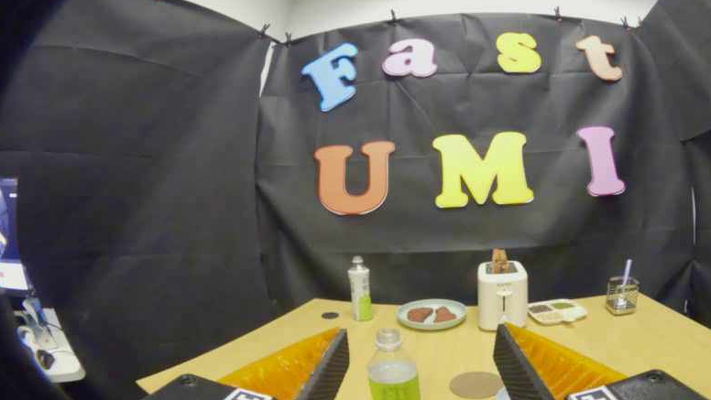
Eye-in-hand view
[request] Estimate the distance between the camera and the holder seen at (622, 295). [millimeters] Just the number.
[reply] 507
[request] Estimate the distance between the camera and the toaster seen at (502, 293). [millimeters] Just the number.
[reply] 603
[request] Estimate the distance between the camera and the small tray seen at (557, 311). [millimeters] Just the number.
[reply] 615
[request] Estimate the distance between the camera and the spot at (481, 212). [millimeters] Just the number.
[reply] 960
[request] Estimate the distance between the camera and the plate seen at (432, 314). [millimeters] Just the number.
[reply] 772
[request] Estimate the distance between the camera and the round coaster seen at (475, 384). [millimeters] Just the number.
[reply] 385
